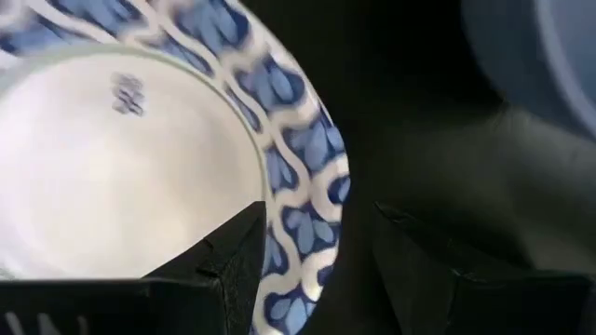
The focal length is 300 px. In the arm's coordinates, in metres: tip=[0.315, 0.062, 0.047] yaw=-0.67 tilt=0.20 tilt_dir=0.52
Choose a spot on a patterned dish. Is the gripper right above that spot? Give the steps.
Patterned dish: at (47, 21)
Spot straight below the gripper: (322, 210)
Gap right in the image ≈ -0.106 m
Gap up in the image ≈ 0.073 m
Image right, in the arm's axes = (cos(yaw), sin(yaw)) = (cos(-0.67), sin(-0.67)) = (0.784, -0.621)
Image up, in the arm's axes = (-sin(yaw), cos(yaw)) = (0.621, 0.784)
Move = gap right * image right + gap up * image up = -0.106 * (0.784, -0.621) + 0.073 * (0.621, 0.784) = (-0.038, 0.123) m
Target = tip + move = (0.315, 0.062) + (-0.038, 0.123) = (0.277, 0.185) m
Length of the move = sqrt((-0.038)^2 + 0.123^2) = 0.129 m
Lined up (within 0.02 m)? 0.129 >= 0.02, so no
